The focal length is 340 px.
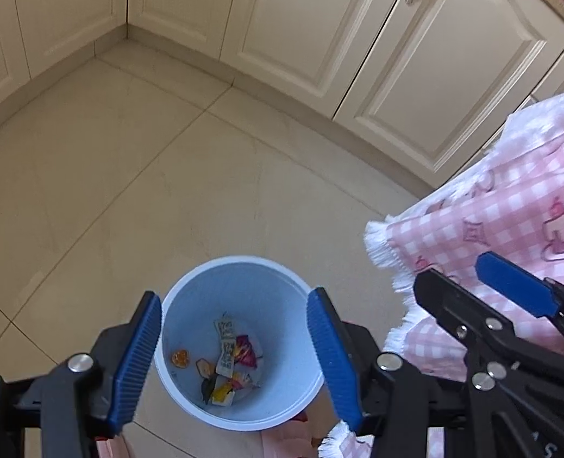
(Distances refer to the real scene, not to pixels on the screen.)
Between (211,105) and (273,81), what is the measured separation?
8.16 inches

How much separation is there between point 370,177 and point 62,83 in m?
1.05

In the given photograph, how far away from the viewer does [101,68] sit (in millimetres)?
920

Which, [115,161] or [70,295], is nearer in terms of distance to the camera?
[70,295]

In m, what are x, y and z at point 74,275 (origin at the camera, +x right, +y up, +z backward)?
(-0.443, -0.107, -0.617)

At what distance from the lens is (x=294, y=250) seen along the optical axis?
829 mm

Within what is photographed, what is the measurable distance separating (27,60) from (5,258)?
1.863ft

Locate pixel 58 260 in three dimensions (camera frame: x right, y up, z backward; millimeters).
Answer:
(-486, -76, -617)

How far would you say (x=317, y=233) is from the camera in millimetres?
876

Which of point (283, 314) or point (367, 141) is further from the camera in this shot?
point (367, 141)

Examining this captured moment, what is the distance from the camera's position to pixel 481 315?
107 millimetres

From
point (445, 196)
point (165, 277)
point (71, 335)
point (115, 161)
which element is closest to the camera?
point (445, 196)

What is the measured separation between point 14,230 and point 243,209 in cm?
57.6

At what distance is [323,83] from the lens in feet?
2.94

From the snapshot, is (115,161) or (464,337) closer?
(464,337)

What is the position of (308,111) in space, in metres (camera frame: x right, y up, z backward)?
(0.090, 0.369, -1.011)

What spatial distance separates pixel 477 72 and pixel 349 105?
0.39 metres

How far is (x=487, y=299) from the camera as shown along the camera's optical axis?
0.27 meters

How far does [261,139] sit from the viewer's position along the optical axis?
97.0cm

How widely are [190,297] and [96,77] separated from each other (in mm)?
854

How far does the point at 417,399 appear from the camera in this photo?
0.07m

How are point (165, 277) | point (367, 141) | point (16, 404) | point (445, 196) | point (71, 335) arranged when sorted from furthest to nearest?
point (367, 141) → point (165, 277) → point (71, 335) → point (445, 196) → point (16, 404)

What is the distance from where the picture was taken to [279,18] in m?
0.78
